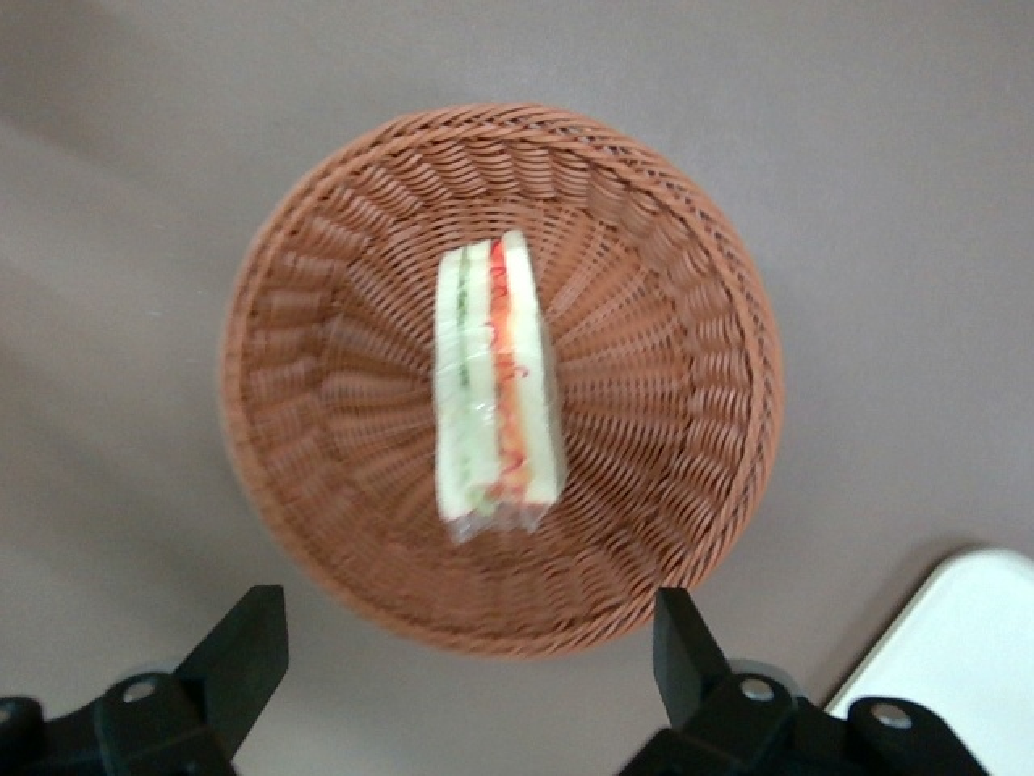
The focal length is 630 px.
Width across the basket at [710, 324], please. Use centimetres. Probably around 28.8 centimetres.
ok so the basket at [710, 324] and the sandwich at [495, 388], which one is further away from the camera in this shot The basket is the farther one.
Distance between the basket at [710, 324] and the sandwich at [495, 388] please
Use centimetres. 12.6 centimetres
